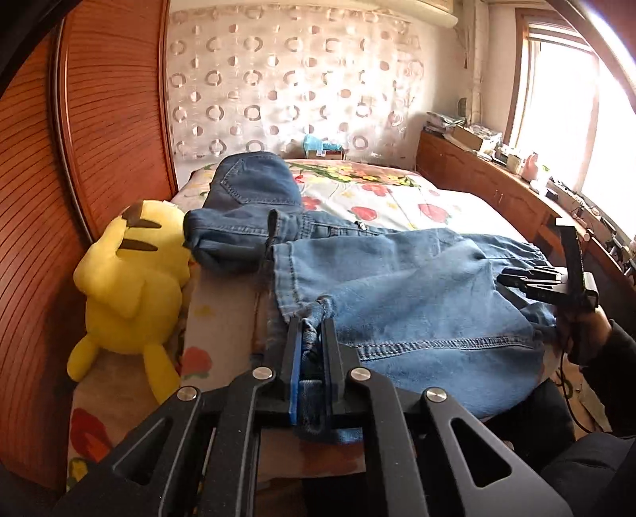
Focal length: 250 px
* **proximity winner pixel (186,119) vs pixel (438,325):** pixel (438,325)
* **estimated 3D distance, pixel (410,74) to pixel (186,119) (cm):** 201
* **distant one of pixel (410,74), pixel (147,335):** pixel (410,74)
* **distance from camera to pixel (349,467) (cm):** 14
